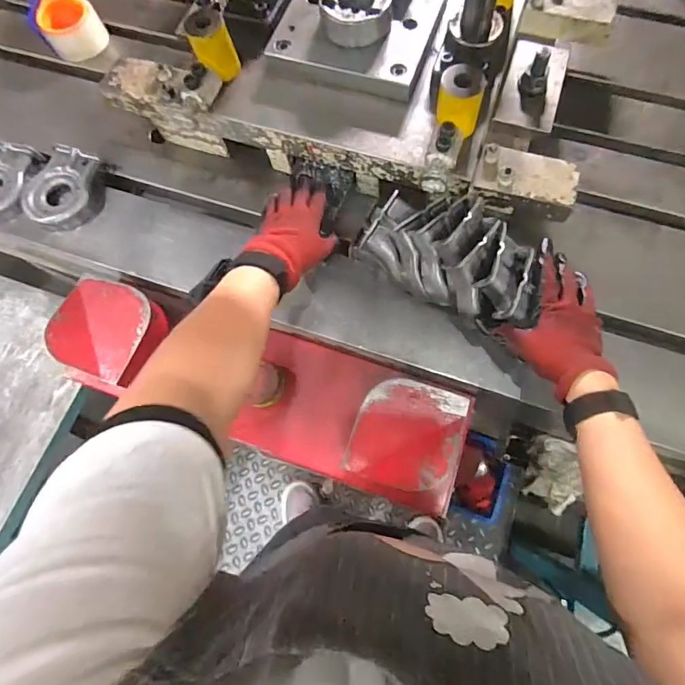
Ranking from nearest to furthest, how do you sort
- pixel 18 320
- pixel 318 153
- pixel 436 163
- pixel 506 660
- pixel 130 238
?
1. pixel 506 660
2. pixel 436 163
3. pixel 318 153
4. pixel 130 238
5. pixel 18 320

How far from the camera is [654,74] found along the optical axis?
62.1 cm

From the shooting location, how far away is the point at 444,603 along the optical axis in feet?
0.884

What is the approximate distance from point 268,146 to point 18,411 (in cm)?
85.6

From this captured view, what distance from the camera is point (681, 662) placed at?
309 mm

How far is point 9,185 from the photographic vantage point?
0.707 metres

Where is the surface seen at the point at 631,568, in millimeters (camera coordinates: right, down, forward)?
(218, 167, 350)

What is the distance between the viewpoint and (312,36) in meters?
0.562

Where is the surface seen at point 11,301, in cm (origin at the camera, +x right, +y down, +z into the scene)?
(-75.4, -10.4, 108.9)

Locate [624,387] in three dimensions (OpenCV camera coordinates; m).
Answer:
(0.388, 0.059, 0.611)

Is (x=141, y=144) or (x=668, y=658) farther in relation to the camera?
(x=141, y=144)

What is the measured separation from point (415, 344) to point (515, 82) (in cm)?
38.6

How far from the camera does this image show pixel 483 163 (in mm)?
535

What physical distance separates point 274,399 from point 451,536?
88.3cm

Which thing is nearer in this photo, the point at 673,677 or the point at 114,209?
the point at 673,677

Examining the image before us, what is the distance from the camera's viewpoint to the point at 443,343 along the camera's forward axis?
58.6cm

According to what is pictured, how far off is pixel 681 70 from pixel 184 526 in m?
0.873

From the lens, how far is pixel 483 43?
0.522 m

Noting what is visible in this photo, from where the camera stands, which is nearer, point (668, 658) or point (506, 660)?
point (506, 660)

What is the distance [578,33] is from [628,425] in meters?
0.572

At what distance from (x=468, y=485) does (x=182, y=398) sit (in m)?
1.025

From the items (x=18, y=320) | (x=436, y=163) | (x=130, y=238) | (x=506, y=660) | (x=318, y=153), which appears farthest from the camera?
(x=18, y=320)

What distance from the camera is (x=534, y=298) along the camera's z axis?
491mm
